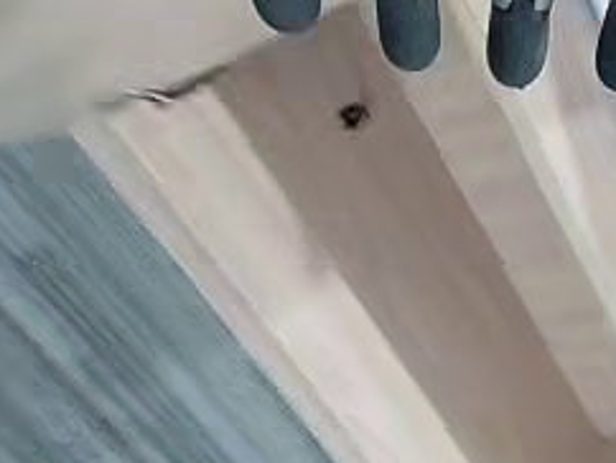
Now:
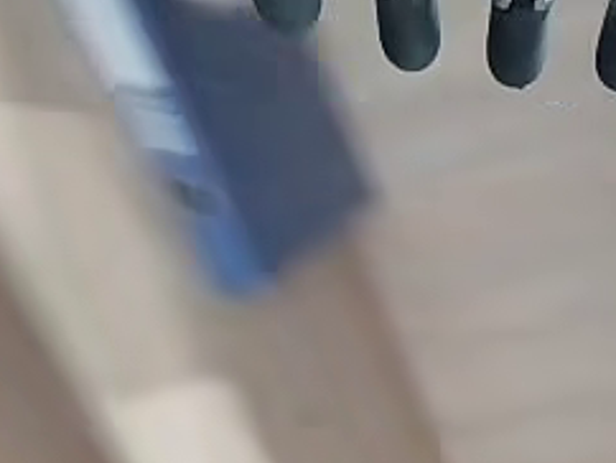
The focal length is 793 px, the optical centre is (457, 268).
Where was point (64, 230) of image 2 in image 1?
[610, 226]
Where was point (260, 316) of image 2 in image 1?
out of view
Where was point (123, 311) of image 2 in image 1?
out of view
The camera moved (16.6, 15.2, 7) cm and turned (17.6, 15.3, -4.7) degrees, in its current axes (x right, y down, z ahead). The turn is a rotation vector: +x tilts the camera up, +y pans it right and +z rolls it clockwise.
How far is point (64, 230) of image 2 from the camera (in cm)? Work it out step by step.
In image 1: (610, 226)
Lens distortion: small
With the camera's turn undone = (610, 226) rotated by (-17.6, -15.3, 4.7) degrees = (389, 478)
Disparity in x = 389 - 64 = 325 px
Pixels from centre = 389 - 457 = -68 px
Depth = (focal length * move right - pixels from centre * move ahead) / disparity = (793 * 16.6 - (-68) * 7) / 325 = (13163.8 - (-476)) / 325 = 13639.8 / 325 = 42.0 cm
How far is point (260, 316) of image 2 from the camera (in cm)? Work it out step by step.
In image 1: out of view, so can't triangulate
Estimated depth: about 55.6 cm
